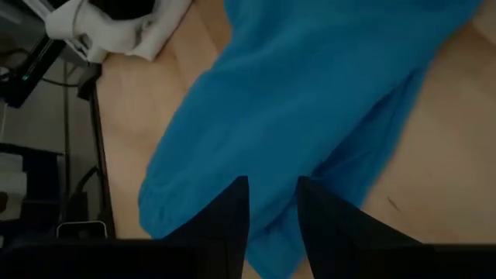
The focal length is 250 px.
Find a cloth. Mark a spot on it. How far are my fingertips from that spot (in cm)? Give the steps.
Where the fingertips would meet: at (274, 183), depth ≈ 10.9 cm
Cloth: at (271, 155), depth ≈ 15.6 cm
Forward = object depth - fingertip depth = 15.6 - 10.9 = 4.7 cm
Right of the fingertips ≈ 0.3 cm
Down from the fingertips ≈ -1.0 cm
Distance = √(forward² + right² + down²) = √(4.7² + 0.3² + (-1.0)²) = 4.8 cm
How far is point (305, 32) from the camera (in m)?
0.17
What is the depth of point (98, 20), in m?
0.32
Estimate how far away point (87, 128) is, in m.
0.35
